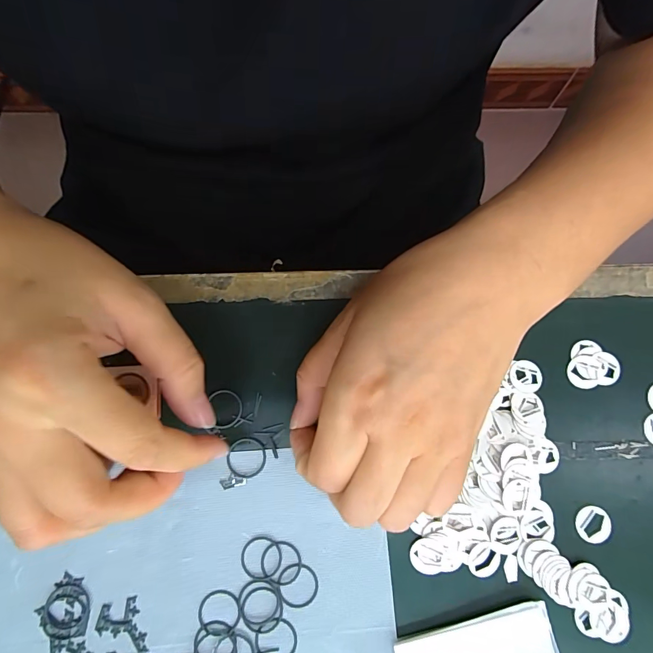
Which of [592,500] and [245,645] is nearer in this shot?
[245,645]

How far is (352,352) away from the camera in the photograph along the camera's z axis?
156 mm

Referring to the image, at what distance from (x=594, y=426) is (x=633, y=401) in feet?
0.094

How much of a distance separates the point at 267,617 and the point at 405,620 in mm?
69

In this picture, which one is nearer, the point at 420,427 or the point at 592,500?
the point at 420,427

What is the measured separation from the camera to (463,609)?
0.628ft

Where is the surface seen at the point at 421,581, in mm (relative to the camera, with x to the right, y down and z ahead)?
(48, 130, 193)

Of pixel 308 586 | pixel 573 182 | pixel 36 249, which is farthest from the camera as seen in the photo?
pixel 308 586

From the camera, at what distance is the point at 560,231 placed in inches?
6.51

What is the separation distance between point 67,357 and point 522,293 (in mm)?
170

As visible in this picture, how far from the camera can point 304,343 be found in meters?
0.220

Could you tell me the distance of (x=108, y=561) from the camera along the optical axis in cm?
19.2

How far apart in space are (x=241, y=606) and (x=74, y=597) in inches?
3.27

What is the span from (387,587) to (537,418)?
0.389ft

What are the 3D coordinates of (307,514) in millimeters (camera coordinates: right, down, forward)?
(-10, 97, 198)

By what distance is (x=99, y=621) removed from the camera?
185 millimetres

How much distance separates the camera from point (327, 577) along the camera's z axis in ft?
0.628

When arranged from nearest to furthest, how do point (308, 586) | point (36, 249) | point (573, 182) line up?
point (36, 249) → point (573, 182) → point (308, 586)

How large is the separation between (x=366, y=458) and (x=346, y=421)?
18mm

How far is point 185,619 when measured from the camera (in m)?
0.185

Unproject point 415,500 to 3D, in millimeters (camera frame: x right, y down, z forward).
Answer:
(37, 74, 162)

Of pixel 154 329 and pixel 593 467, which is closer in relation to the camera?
pixel 154 329

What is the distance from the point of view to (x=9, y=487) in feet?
0.440
